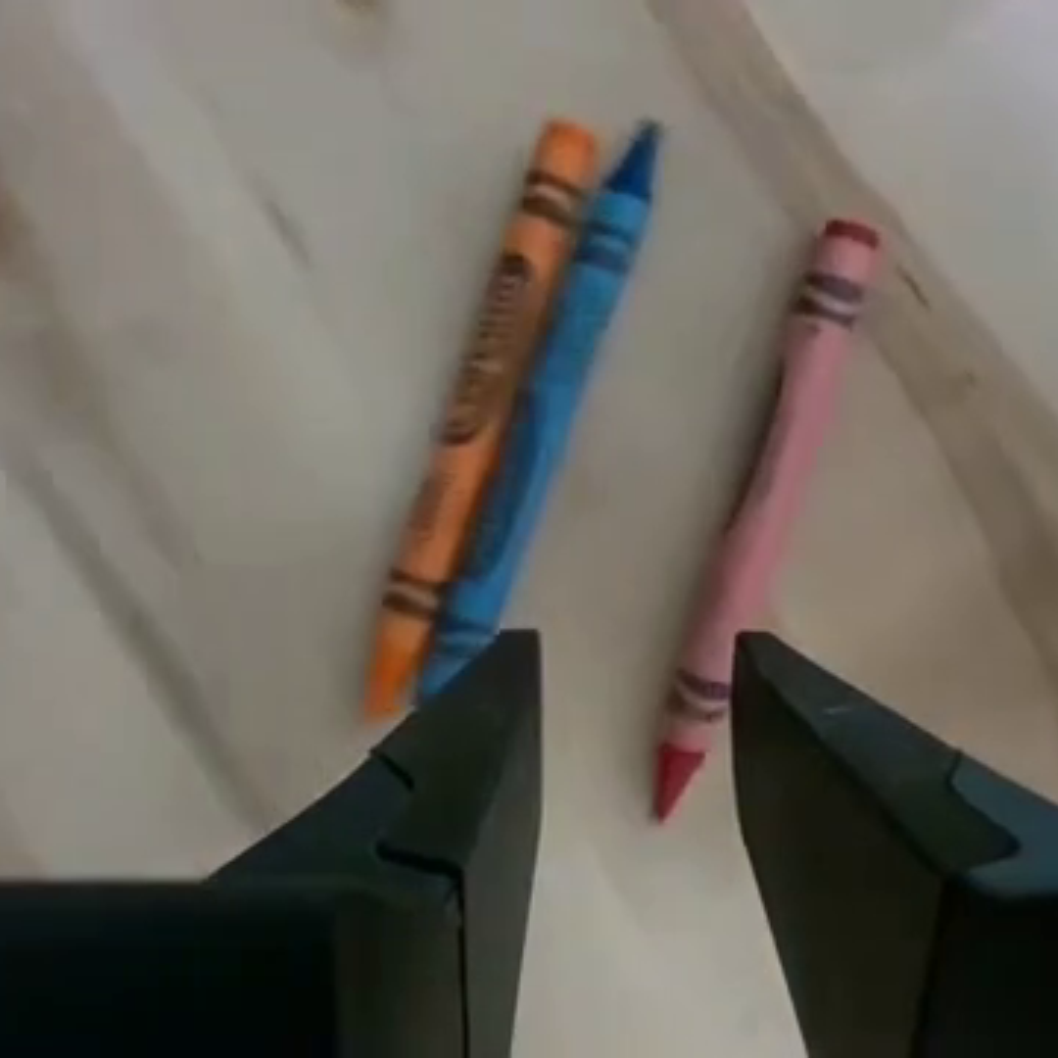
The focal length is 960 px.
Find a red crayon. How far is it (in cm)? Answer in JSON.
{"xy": [765, 506], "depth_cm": 14.2}
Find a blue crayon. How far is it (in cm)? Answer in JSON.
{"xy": [548, 407], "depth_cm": 13.9}
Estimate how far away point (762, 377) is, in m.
0.144
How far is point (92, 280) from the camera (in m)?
0.146
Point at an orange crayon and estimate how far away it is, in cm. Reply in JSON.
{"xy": [483, 398], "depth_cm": 14.0}
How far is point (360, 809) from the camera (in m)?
0.066
